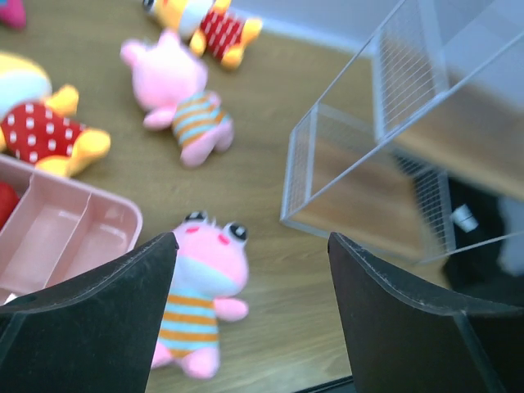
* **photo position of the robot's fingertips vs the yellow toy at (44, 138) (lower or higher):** lower
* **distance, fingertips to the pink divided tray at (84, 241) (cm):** 33.7
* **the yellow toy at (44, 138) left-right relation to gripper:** left
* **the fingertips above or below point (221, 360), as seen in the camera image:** above
